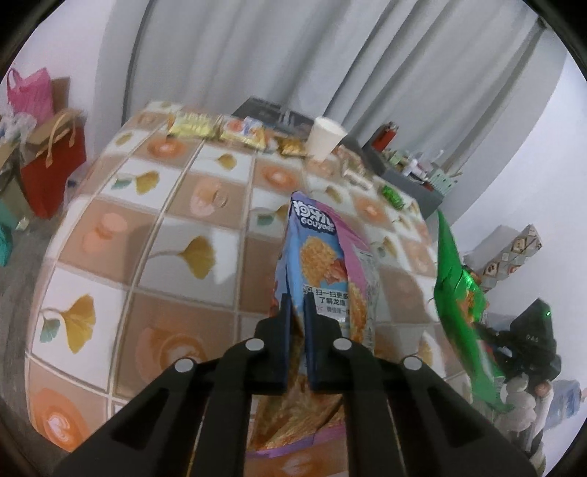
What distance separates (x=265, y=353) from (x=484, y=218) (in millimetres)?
1785

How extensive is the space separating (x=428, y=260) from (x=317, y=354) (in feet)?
1.453

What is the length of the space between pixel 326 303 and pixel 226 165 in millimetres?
280

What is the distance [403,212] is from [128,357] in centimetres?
58.0

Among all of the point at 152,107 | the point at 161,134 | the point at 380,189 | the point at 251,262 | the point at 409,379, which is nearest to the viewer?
the point at 409,379

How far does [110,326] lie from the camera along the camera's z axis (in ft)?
0.425

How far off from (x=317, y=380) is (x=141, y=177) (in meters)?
0.296

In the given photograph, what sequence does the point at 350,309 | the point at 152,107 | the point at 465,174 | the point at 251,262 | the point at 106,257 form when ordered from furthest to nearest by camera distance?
the point at 465,174, the point at 152,107, the point at 251,262, the point at 106,257, the point at 350,309

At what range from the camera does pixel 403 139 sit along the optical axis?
46.24 inches

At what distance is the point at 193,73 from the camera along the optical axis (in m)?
0.740

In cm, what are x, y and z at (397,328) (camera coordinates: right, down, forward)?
(13.8, 10.6, 26.1)

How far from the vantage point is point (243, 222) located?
10.42 inches

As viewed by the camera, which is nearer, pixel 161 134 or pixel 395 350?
pixel 395 350

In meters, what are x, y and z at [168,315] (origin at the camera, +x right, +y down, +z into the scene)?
(-0.104, 0.057, 0.163)

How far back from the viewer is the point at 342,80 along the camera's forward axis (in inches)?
31.45

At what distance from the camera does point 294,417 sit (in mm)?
80

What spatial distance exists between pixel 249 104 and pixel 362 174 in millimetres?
532

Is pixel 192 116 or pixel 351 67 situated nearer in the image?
pixel 192 116

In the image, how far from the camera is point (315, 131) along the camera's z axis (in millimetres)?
414

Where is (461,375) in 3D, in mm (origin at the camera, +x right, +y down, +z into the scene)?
(279, 212, 252)

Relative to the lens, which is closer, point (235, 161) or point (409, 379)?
point (409, 379)

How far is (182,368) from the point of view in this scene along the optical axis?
0.062 m

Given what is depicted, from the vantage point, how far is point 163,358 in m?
0.139
